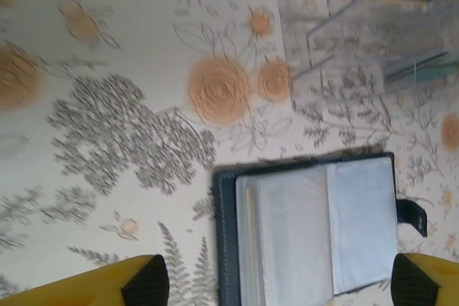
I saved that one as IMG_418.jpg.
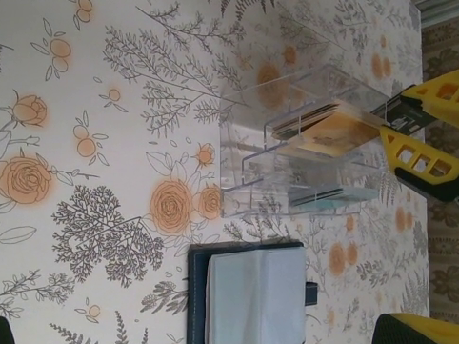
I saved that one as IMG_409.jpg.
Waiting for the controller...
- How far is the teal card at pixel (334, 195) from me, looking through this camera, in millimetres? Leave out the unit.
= 344
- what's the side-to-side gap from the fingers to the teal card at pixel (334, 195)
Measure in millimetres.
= right by 136
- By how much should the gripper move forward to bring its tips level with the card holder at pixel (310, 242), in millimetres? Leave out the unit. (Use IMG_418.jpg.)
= 112
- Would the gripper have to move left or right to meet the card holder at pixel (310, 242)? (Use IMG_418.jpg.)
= right
